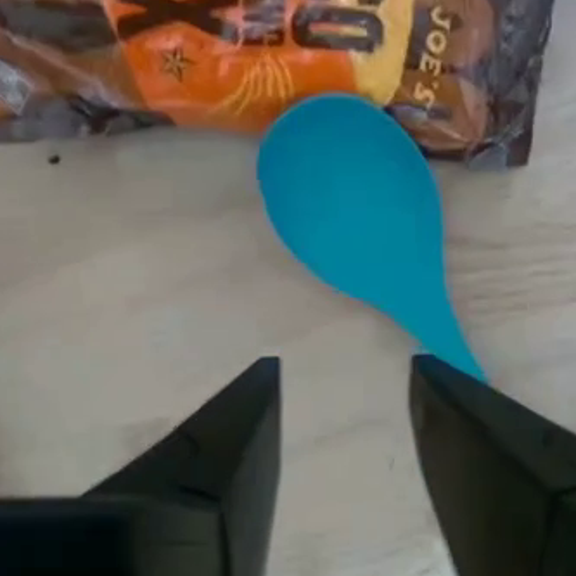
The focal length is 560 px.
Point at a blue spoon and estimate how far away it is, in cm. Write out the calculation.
Position in the image: (362, 236)
Edge pixels: (341, 289), (438, 193)
Size in pixels = √((438 - 341)² + (289 - 193)²) = 136 px
Real size ≈ 3.2 cm
Depth = focal length · real size / size in pixels = 560 · 3.2 / 136 = 13.2 cm
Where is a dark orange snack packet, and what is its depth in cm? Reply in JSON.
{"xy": [249, 28], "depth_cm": 11.1}
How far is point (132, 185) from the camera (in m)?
0.139
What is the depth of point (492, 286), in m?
0.138
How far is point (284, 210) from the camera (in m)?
0.128
